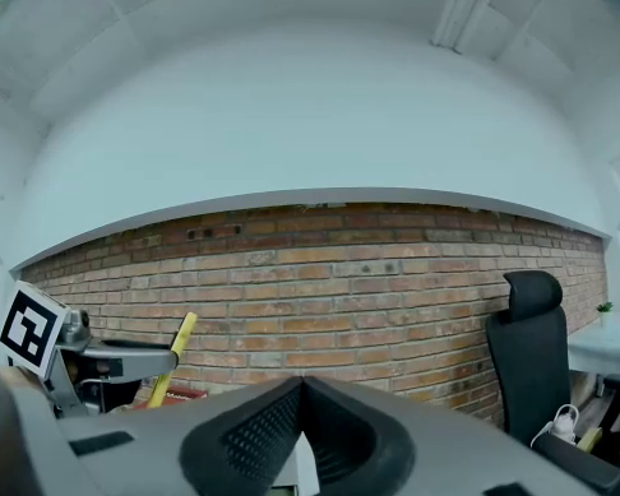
Input: Please report the distance between the lens and point [424, 301]. Give it in inches.
Output: around 23 inches
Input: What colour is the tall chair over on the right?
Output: The chair is black.
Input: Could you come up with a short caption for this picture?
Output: Robot gripper in a brick-walled room
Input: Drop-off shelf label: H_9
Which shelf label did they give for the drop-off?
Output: The drop-off shelf label is H_9.
Input: I need to know: is the point at [185, 330] over 3 inches from the camera?
Output: yes
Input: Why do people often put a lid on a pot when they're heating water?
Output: A lid traps heat and steam, so the water boils faster.
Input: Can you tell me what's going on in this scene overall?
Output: A gripper with dark fingers is in the foreground of a room with a wide wall behind it. On the left is another mechanical device carrying a square printed marker, next to a long strip-like object. An office chair and part of a table with a small plant are on the right.
